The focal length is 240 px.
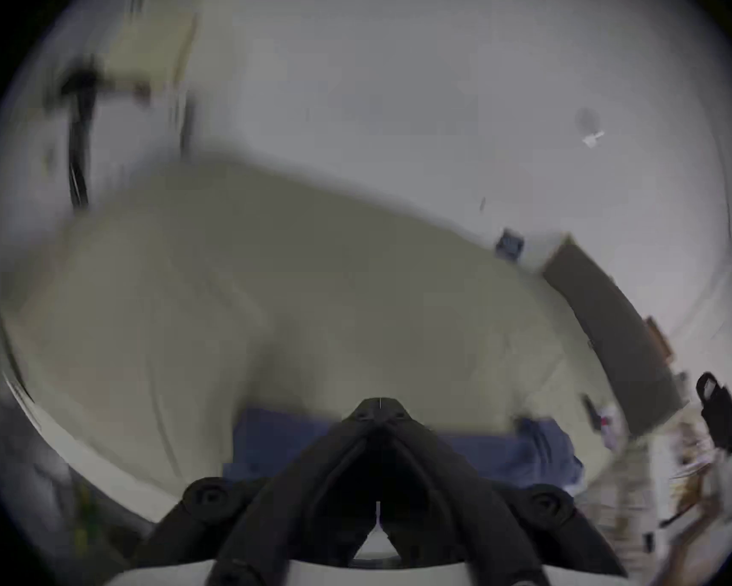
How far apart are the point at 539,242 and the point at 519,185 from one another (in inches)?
15.75

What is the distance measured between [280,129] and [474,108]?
2.924 feet

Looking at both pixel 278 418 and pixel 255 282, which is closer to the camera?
pixel 278 418

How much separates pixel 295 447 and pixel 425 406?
0.665ft

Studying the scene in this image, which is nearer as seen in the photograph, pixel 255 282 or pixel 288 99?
pixel 255 282

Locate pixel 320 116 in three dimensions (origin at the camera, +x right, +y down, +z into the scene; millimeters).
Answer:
(-215, -792, 897)

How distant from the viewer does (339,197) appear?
806mm

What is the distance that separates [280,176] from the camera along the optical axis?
78.3cm

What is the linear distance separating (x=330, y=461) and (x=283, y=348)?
277mm

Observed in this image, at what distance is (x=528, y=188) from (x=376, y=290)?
1.111 meters

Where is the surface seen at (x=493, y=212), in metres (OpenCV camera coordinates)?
(0.666, -0.430, 1.116)

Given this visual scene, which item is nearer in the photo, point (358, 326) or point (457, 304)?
point (358, 326)

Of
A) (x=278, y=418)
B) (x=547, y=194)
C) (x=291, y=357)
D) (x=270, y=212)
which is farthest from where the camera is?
(x=547, y=194)

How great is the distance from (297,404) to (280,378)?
41 mm

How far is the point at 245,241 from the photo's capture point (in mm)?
448

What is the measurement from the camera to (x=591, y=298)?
839 millimetres

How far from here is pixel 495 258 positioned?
1035 mm

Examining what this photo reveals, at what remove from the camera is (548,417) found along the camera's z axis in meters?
0.424

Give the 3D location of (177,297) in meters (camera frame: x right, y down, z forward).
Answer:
(-0.290, 0.004, 0.301)

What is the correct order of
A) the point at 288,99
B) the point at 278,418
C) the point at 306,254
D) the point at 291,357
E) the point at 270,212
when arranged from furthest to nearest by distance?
1. the point at 288,99
2. the point at 270,212
3. the point at 306,254
4. the point at 291,357
5. the point at 278,418

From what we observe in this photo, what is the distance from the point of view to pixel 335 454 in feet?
0.220

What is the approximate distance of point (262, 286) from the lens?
38.5cm

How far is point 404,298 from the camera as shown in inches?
20.05
